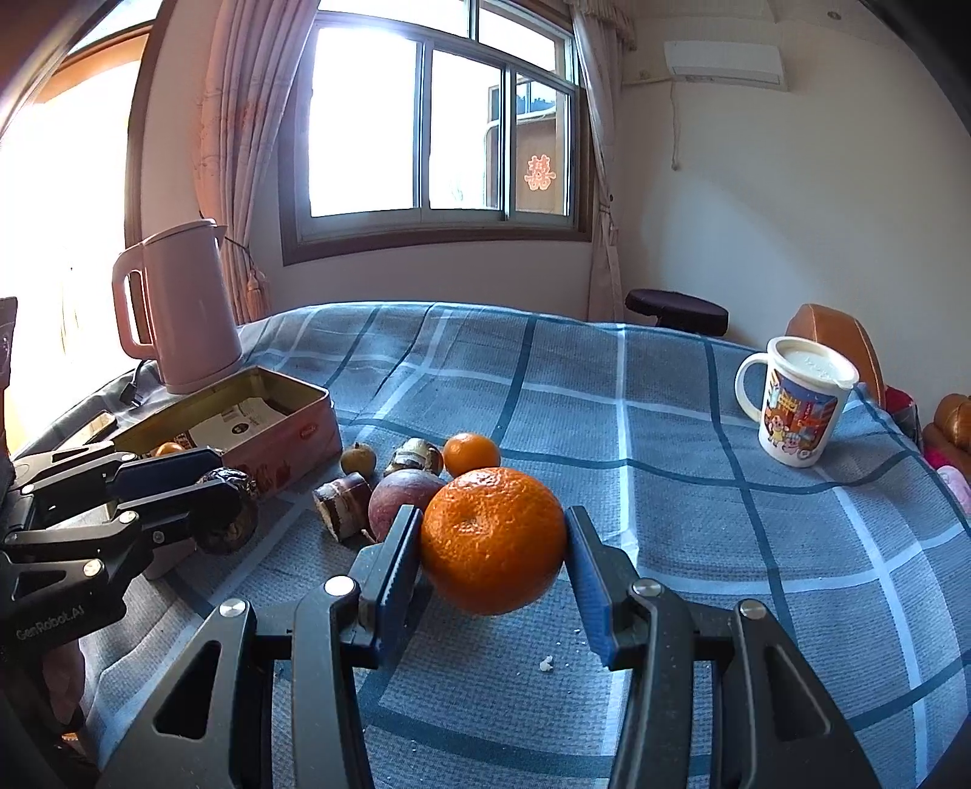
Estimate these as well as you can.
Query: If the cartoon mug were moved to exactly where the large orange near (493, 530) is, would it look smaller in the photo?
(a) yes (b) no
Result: b
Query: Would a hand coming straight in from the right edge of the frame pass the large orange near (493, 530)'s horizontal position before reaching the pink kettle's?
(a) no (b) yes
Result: b
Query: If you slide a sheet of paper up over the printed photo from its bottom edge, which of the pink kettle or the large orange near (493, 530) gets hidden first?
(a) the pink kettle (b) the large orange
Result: b
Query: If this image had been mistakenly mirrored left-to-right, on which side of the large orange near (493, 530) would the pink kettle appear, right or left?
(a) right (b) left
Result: a
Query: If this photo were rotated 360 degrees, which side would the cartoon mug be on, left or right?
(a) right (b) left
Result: a
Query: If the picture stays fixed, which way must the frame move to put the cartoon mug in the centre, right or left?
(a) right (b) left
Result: a
